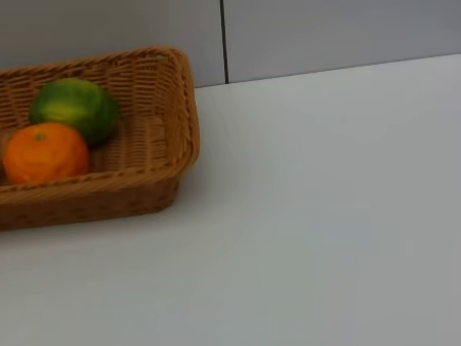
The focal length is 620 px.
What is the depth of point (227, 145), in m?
0.601
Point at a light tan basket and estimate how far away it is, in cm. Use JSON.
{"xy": [143, 180], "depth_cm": 47.3}
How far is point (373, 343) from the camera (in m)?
0.432
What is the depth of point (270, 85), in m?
0.657
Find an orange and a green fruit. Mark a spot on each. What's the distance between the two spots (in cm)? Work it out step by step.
Orange: at (45, 152), depth ≈ 52.0 cm
Green fruit: at (75, 103), depth ≈ 56.6 cm
Offset across the image ≈ 5.5 cm
Depth offset = 56.6 − 52.0 = 4.6 cm
Distance = √(offset across the image² + depth offset²) = √(5.5² + 4.6²) = 7.2 cm
